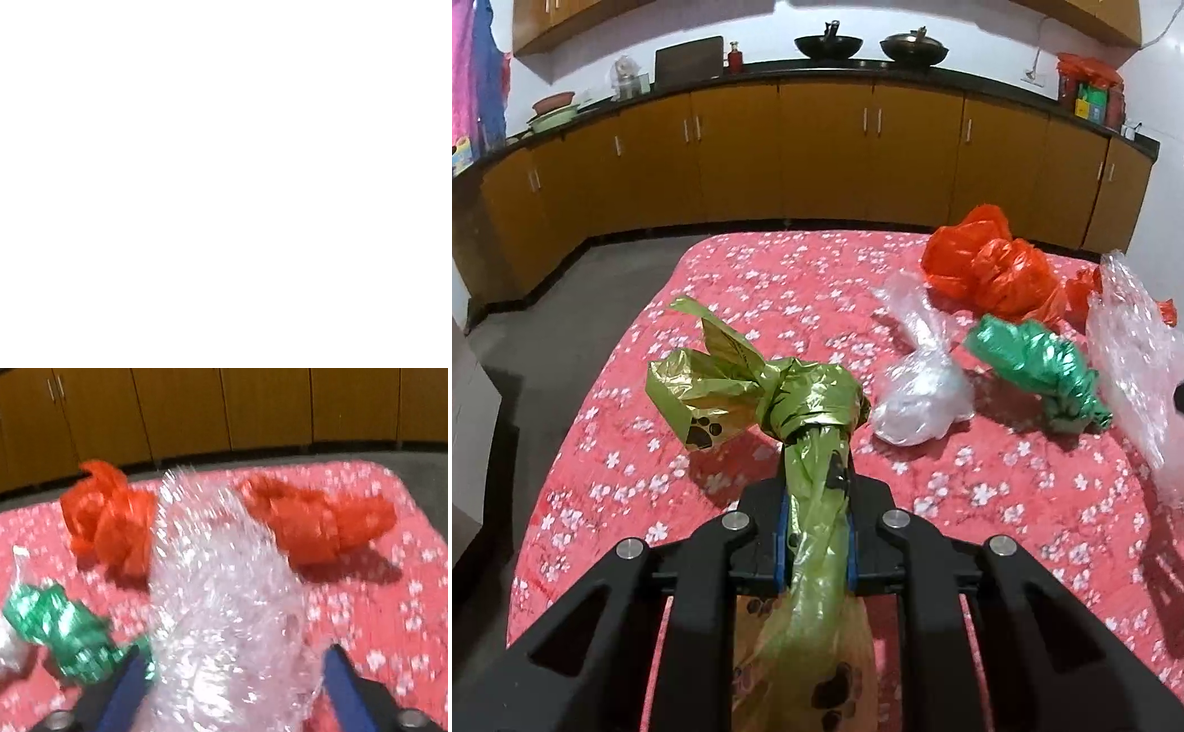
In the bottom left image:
Point (386,432) is how far from the camera? Use a full sentence.
Answer: From the viewpoint of this photo, point (386,432) is 1.42 metres away.
More than 3 metres between the camera and point (155,410)? Answer yes or no.
Answer: no
Using depth, how far is point (169,531) from point (155,410)? Use a full sentence.
Answer: A straight line from point (169,531) to point (155,410) would be 1.43 metres long.
What distance is point (169,531) from the camera at? Use a full sentence.
Answer: From where the picture was taken, point (169,531) is about 0.18 metres away.
Compute the depth of point (334,397) in camera coordinates. Use a full sentence.
Answer: The camera is separated from point (334,397) by 1.35 metres.
